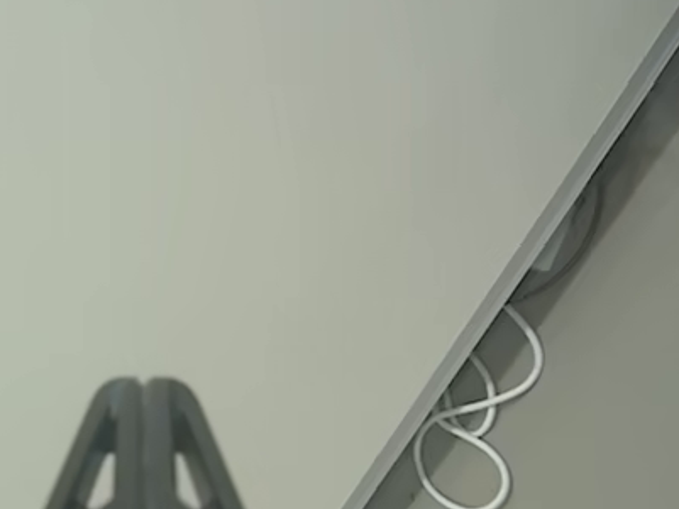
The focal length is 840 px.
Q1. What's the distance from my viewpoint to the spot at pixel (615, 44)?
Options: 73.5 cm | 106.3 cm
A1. 73.5 cm

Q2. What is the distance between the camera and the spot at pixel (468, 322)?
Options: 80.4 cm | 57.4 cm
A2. 80.4 cm

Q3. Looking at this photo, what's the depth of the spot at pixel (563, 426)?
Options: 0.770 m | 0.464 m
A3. 0.770 m

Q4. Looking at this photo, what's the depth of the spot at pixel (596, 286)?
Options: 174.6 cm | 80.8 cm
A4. 80.8 cm

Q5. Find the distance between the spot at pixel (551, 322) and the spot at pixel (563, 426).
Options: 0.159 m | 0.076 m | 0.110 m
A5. 0.110 m

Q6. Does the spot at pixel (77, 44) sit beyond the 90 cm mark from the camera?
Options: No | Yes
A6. No

